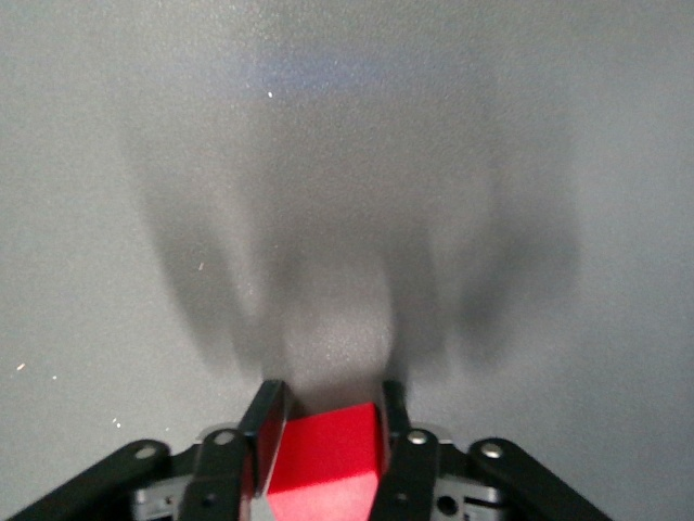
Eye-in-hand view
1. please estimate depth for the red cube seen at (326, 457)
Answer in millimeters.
132 millimeters from the camera.
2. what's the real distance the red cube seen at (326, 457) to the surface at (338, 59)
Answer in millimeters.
approx 123 millimeters
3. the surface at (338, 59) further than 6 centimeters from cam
Yes.
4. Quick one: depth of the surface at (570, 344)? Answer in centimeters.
Roughly 14.6 centimeters from the viewpoint.
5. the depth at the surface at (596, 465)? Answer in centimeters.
The camera is 15.8 centimeters from the surface at (596, 465).
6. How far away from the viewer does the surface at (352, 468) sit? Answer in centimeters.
12.6 centimeters.
